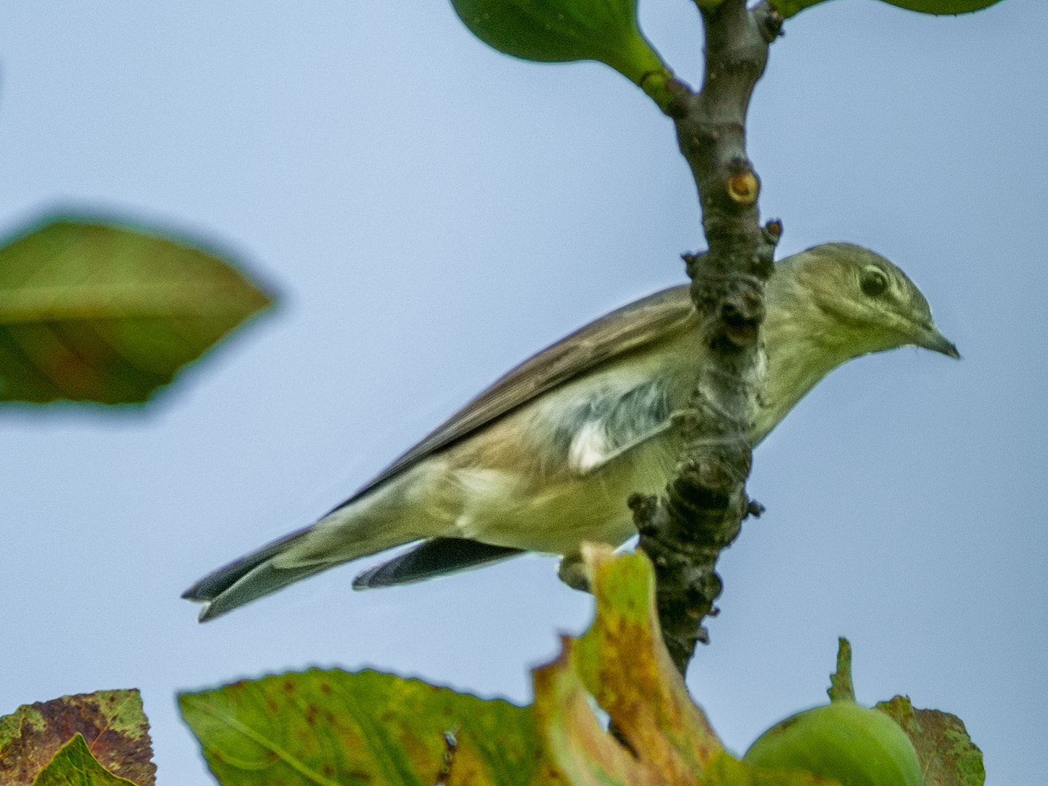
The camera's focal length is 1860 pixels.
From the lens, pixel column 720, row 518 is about 44.1 cm away.
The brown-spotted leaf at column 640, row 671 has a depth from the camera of 31.5 cm.
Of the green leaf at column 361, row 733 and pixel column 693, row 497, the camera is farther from pixel column 693, row 497.
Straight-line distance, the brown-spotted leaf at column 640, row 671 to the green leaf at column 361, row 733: 5.0 cm.
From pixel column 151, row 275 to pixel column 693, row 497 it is 19.3 cm.
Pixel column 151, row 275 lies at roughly 27.2 cm from the camera.
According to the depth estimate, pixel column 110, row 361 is 27.2 cm from the camera.
